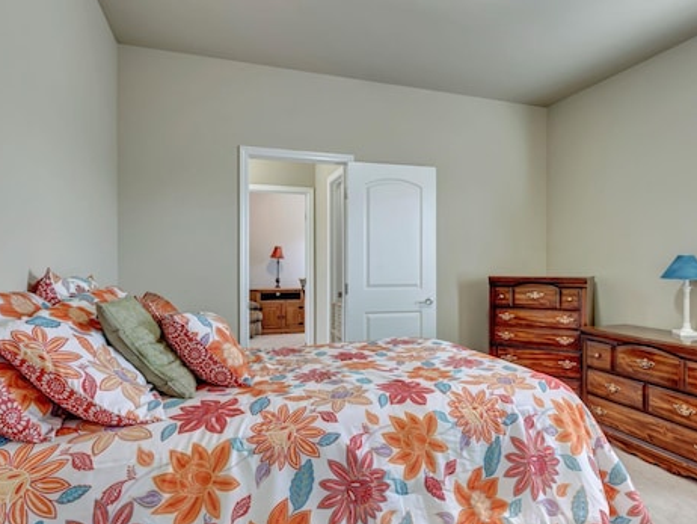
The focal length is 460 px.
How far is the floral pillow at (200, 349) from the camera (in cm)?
165.3
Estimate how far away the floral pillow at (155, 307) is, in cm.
186.8
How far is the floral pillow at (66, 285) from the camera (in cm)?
177.0
